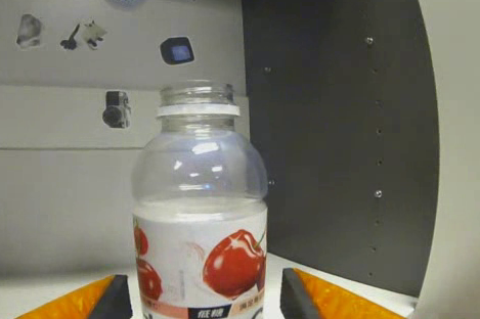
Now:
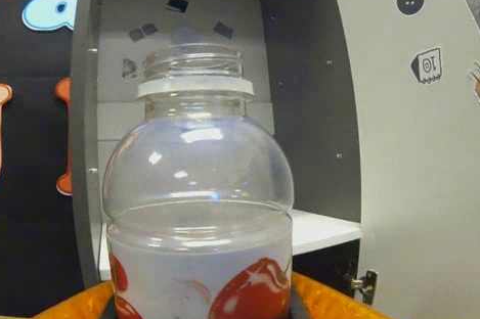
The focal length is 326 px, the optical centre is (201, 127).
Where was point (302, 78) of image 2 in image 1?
[314, 64]
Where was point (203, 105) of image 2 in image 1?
moved
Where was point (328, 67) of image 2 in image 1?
[373, 49]
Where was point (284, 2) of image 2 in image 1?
out of view
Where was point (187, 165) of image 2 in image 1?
moved
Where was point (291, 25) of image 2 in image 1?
out of view
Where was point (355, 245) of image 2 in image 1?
out of view
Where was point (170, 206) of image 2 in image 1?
moved
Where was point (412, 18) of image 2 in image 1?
out of view
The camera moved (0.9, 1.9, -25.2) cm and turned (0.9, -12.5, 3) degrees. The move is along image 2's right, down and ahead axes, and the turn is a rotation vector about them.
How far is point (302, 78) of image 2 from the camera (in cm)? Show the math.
Match in image 1: (314, 64)
Lens distortion: too large to triangulate
Estimated depth: about 55.4 cm
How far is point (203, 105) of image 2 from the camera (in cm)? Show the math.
Match in image 1: it moved, so can't triangulate
Estimated depth: about 10.1 cm
